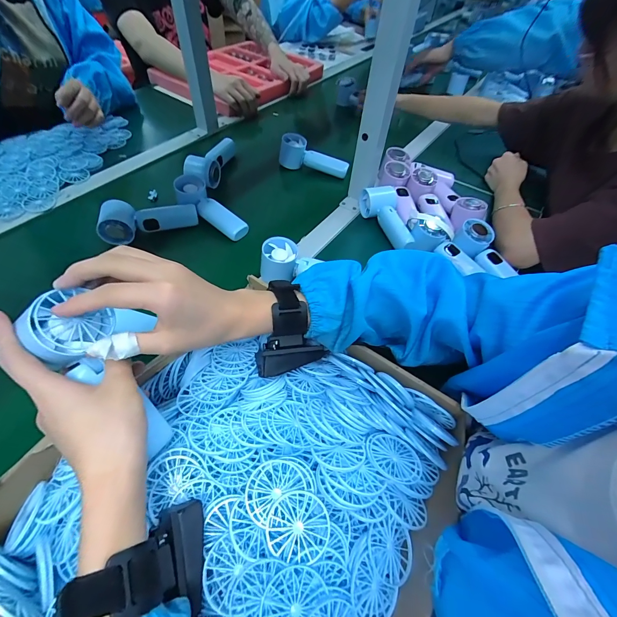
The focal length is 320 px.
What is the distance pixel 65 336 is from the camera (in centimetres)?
24.6

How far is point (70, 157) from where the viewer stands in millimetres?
665

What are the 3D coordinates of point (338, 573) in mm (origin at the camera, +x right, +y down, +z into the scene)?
(24, 211, 253)

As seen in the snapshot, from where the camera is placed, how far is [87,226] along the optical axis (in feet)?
3.172

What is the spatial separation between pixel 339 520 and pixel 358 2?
1866mm

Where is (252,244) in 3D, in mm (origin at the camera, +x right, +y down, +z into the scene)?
(-154, -176, 870)

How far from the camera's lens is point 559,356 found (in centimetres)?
17.7

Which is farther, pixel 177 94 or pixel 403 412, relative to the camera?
pixel 177 94

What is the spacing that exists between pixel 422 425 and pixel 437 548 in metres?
0.121

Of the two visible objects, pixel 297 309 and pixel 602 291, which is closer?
pixel 602 291

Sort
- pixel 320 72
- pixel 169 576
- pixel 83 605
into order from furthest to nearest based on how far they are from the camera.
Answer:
1. pixel 320 72
2. pixel 169 576
3. pixel 83 605

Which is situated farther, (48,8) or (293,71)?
(293,71)

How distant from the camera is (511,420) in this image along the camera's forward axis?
0.685 ft

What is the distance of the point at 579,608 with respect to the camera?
11.5 centimetres

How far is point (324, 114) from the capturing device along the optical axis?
116.7cm

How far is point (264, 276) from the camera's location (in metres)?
0.504

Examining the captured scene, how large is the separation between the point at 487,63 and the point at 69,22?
1.120m

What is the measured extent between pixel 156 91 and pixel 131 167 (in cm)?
40.0

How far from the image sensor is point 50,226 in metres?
0.922

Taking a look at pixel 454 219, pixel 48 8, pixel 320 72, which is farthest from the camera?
pixel 320 72

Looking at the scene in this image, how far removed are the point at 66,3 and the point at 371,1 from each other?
126.5cm

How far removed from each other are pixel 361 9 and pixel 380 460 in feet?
6.083

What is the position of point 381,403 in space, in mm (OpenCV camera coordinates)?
(80, 103, 346)
